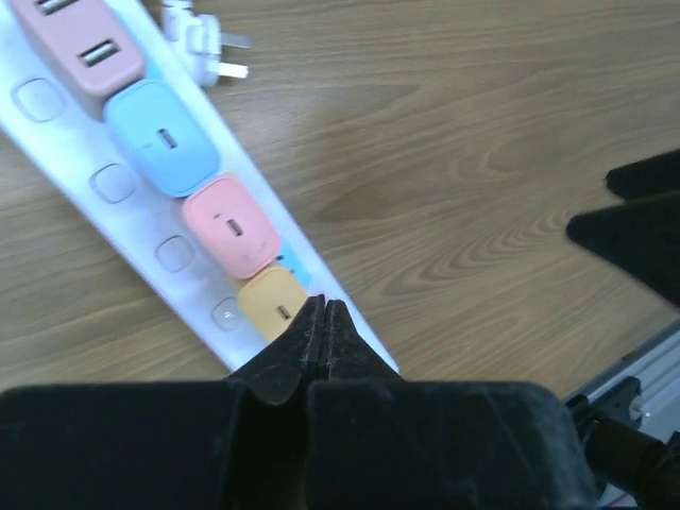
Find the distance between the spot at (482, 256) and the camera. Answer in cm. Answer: About 34.7 cm.
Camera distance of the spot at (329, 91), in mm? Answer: About 263 mm.
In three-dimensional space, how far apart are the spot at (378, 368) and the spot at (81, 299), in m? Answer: About 0.190 m.
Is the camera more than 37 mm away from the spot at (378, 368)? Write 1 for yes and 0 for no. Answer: 1
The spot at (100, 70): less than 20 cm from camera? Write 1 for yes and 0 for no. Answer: 1
